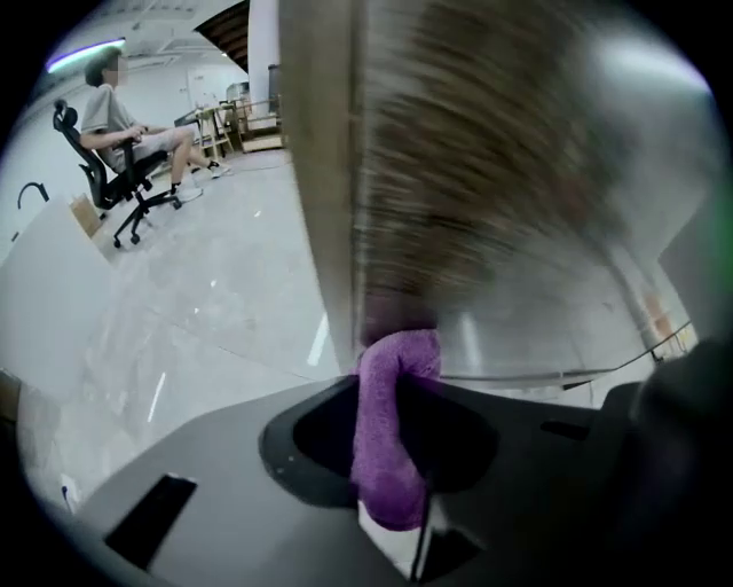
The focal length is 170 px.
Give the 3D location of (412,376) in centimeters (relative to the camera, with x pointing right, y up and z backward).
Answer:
(2.6, -5.0, -9.7)

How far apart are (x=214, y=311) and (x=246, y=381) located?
0.26m

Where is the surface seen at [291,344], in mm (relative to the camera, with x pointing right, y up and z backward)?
(-200, -131, -411)

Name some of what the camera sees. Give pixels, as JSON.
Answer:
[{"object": "office chair", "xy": [120, 189]}, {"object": "purple cloth", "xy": [389, 441]}]

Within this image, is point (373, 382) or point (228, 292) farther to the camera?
point (228, 292)

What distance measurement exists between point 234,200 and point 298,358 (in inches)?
44.09

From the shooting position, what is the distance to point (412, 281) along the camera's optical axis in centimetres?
7.9

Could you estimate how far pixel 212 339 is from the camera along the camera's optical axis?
0.39 m

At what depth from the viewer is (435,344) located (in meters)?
0.10

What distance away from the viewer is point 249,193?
0.91 meters

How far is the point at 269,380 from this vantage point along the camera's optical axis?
0.35 metres

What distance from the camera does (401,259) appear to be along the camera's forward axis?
0.232ft

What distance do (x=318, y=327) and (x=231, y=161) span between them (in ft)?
8.60

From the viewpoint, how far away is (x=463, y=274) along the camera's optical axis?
0.07 metres

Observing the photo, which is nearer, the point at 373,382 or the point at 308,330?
the point at 373,382

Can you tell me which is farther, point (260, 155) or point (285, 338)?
point (260, 155)

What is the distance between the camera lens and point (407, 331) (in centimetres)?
10.3

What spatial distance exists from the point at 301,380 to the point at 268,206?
2.932ft
